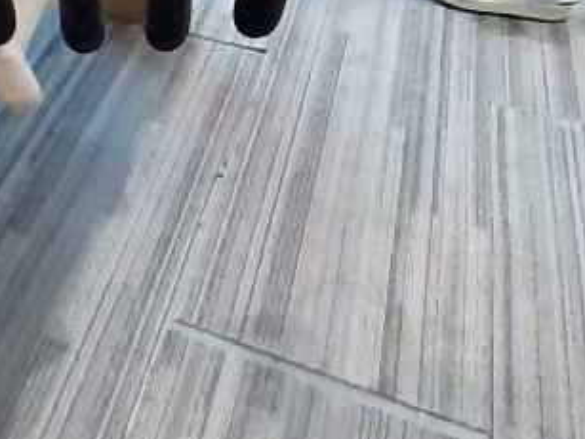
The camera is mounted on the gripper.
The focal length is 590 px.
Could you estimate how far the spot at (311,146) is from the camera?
The estimated depth of the spot at (311,146) from the camera is 75.1cm.
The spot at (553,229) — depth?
In this image, the depth of the spot at (553,229) is roughly 73.5cm.
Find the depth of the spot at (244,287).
From the viewpoint of this photo, the spot at (244,287) is 61.1cm away.
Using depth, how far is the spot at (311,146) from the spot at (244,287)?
The distance separating the spot at (311,146) and the spot at (244,287) is roughly 22.3cm.
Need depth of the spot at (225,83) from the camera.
Relative to the camera, the spot at (225,83) sits at a depth of 79.0cm.
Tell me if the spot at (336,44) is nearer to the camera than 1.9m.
Yes.
